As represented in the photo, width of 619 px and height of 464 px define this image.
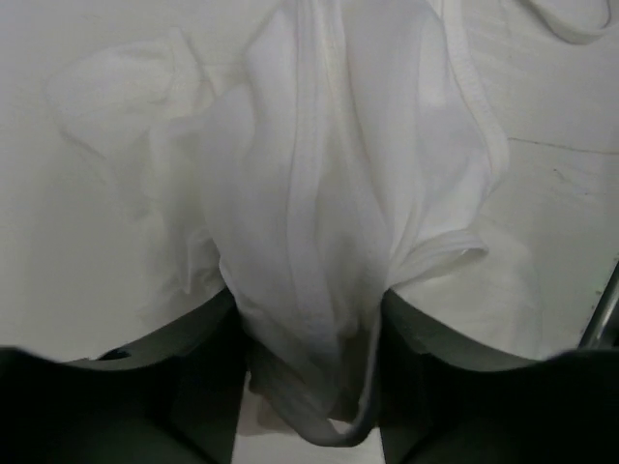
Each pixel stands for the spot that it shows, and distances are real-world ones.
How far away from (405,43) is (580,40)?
0.086 m

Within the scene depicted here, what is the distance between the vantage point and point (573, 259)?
16.5cm

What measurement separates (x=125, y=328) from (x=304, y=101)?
11.8cm

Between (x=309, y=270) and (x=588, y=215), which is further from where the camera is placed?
(x=588, y=215)

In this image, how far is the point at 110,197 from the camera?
0.484 ft

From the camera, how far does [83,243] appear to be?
0.151 meters

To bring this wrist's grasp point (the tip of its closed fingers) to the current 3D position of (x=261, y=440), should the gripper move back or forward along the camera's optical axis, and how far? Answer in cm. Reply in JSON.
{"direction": "forward", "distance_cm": 2.1}

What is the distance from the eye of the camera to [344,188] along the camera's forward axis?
0.111m

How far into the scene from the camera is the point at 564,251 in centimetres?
16.4

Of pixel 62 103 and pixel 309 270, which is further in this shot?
pixel 62 103

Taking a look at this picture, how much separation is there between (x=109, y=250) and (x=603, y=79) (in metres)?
0.212

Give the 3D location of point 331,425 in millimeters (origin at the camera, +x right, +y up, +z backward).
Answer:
(6, -56, -112)

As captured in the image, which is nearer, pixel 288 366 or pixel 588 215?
pixel 288 366

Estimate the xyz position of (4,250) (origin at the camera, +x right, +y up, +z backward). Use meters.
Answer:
(-0.123, -0.005, -0.150)

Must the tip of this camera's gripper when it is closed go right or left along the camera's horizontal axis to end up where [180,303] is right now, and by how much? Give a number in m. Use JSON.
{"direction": "left", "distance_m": 0.050}

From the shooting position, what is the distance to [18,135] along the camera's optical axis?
0.469 ft

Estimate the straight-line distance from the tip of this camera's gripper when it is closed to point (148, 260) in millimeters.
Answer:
64

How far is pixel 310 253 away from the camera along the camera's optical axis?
4.20 inches

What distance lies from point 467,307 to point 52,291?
0.170m

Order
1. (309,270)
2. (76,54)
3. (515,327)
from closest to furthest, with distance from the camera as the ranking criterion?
(309,270) < (76,54) < (515,327)

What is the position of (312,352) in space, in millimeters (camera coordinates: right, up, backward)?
(0, -33, -109)

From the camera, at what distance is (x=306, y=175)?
10.9 cm

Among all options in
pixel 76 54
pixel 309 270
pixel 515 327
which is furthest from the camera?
pixel 515 327

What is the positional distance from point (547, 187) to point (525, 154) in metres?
0.018

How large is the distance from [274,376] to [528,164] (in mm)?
132

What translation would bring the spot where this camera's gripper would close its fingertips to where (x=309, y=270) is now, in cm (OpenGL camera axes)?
(0.1, 0.8, 4.4)

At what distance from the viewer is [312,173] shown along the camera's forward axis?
0.110 m
